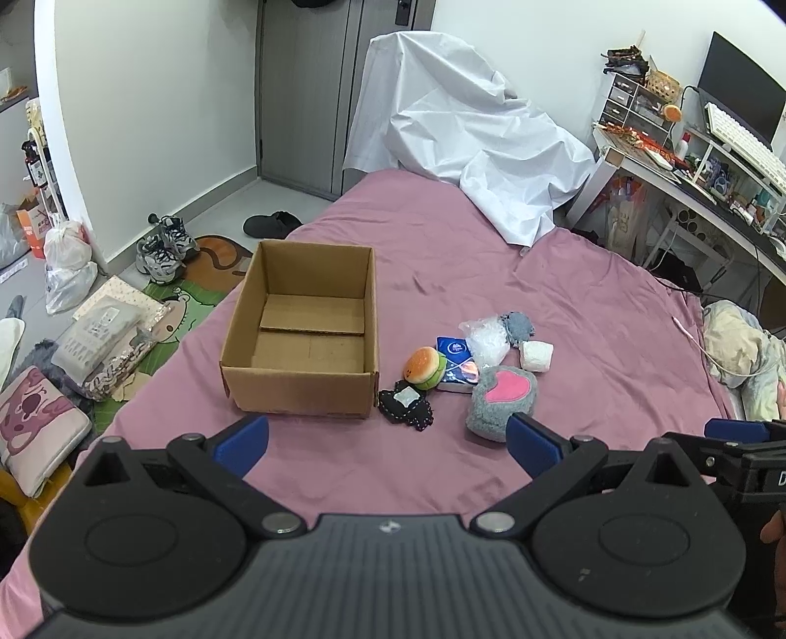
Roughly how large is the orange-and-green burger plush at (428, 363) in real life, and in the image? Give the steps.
Real span ≈ 4.8 cm
Edges: (413, 385), (437, 351)
Apparent span = √((437 − 413)² + (385 − 351)²) = 42 px
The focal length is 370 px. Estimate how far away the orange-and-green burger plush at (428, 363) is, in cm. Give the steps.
Depth = focal length × real span ÷ apparent span = 370 × 4.8 ÷ 42 = 42.3 cm
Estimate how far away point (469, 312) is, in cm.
52.7
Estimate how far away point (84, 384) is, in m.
0.739
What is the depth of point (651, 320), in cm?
59.5
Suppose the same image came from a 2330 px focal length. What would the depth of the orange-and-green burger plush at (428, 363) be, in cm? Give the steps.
Depth = focal length × real span ÷ apparent span = 2330 × 4.8 ÷ 42 = 266.3 cm
